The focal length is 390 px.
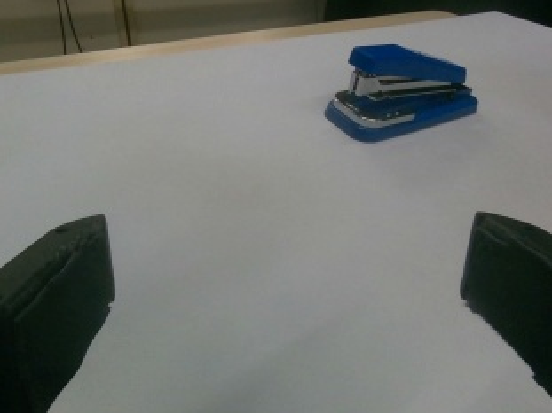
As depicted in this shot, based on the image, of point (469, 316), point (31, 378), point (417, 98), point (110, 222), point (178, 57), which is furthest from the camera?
point (178, 57)

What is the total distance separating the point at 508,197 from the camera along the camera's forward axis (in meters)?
0.26

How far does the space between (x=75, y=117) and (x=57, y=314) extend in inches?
10.42

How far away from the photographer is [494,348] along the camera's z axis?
17.5 cm

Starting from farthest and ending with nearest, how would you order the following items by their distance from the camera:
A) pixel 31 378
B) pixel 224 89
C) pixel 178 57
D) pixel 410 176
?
pixel 178 57
pixel 224 89
pixel 410 176
pixel 31 378

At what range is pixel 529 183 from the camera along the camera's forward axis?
0.899 ft

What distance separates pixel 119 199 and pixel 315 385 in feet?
0.49

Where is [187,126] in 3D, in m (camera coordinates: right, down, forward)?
(-0.068, -0.061, 0.291)

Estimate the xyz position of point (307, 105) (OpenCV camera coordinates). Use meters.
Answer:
(0.027, -0.087, 0.334)

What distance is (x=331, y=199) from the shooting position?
0.24 meters

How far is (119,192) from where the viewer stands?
0.749ft

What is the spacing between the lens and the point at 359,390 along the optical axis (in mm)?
154

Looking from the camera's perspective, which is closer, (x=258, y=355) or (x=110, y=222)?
(x=258, y=355)

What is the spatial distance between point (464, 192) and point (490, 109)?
143mm

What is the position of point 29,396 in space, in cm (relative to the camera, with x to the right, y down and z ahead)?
(-4.0, 3.1, 5.9)

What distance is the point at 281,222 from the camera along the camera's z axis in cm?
22.2

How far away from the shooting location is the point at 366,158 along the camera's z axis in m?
0.28

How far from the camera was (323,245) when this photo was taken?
0.21 meters

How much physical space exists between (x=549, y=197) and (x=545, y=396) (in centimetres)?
14.9

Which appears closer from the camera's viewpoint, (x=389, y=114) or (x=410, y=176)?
(x=410, y=176)

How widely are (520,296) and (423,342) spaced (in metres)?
0.10

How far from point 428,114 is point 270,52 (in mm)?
190

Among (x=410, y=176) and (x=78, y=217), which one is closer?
(x=78, y=217)
